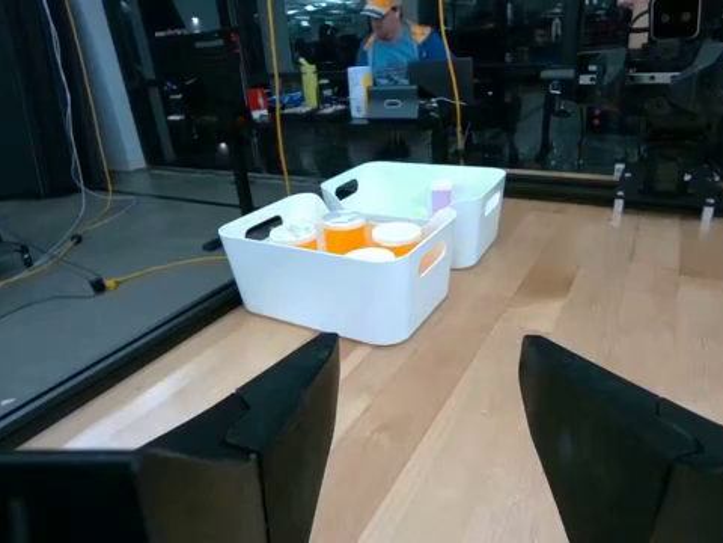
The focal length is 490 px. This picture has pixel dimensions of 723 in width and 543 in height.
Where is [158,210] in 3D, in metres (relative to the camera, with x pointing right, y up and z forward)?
(-1.613, 0.488, 3.986)

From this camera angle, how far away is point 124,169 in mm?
4822

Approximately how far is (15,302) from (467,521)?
3.075m

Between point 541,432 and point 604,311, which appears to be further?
point 604,311

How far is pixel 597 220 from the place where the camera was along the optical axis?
63.7 cm

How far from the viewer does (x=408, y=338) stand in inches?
16.47

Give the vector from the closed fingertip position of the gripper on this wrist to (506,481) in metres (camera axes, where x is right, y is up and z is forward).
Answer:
(0.067, -0.100, 0.163)

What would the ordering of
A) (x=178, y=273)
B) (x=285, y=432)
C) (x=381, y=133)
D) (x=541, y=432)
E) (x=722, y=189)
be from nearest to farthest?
1. (x=285, y=432)
2. (x=541, y=432)
3. (x=722, y=189)
4. (x=381, y=133)
5. (x=178, y=273)

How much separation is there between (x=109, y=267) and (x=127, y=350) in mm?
2891

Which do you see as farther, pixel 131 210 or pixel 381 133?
pixel 131 210

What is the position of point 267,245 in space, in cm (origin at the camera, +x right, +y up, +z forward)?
(-7.9, 2.2, 42.1)

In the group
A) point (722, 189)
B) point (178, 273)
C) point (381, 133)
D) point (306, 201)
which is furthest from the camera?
point (178, 273)

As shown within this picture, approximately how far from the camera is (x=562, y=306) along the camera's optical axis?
1.455ft

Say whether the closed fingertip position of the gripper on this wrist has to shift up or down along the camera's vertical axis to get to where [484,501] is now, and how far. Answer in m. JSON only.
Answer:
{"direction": "down", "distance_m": 0.106}

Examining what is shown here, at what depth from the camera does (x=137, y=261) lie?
3046mm

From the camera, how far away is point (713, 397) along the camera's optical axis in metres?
0.316

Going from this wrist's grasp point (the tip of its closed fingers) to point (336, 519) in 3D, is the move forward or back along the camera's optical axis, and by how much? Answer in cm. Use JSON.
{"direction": "forward", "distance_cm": 15.2}

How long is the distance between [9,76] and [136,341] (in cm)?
444.4

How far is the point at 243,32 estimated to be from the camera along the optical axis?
7.605ft

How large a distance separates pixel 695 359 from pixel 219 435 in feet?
1.317

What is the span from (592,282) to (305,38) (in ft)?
9.036

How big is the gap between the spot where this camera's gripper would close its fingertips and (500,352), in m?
0.298

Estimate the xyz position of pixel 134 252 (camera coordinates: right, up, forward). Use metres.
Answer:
(-1.445, 0.121, 3.194)

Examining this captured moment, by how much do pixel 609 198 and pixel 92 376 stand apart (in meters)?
0.664

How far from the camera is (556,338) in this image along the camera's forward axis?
0.398m

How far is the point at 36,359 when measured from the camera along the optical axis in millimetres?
2122
